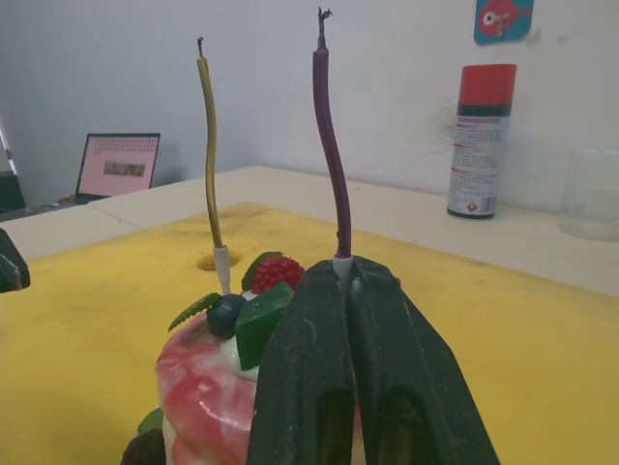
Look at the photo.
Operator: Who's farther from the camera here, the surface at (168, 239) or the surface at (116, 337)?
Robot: Comparing the surface at (116, 337) and the surface at (168, 239), the more distant object is the surface at (168, 239).
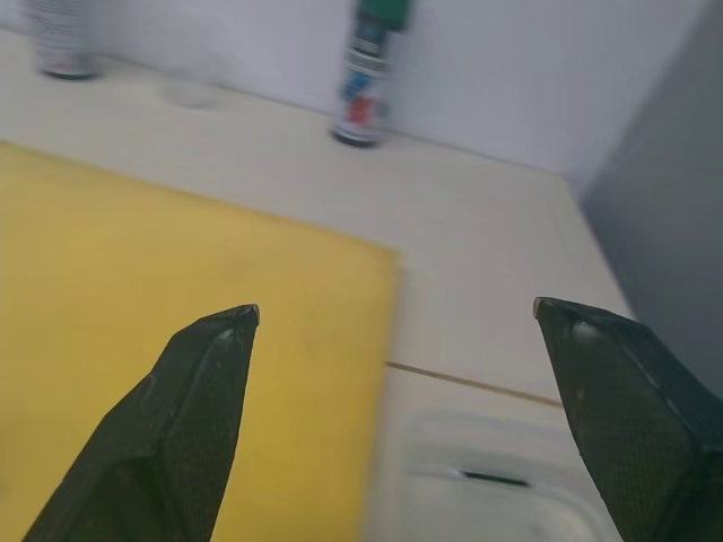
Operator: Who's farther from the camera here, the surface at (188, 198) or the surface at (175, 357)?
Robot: Comparing the surface at (175, 357) and the surface at (188, 198), the more distant object is the surface at (188, 198).
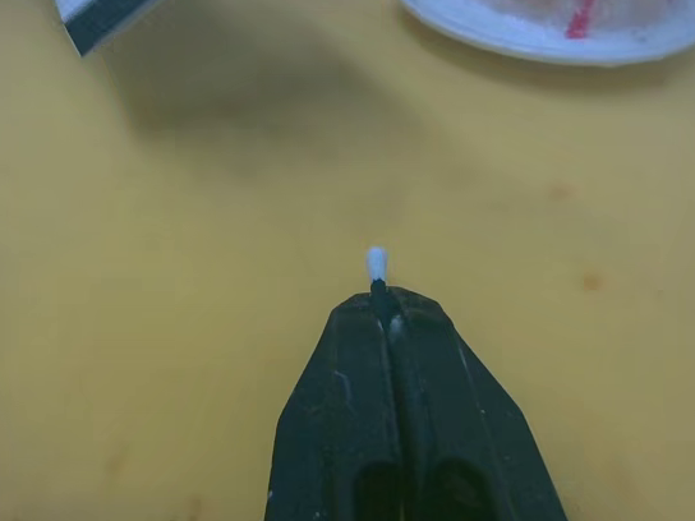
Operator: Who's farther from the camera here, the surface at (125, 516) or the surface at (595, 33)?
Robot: Comparing the surface at (595, 33) and the surface at (125, 516), the more distant object is the surface at (595, 33).
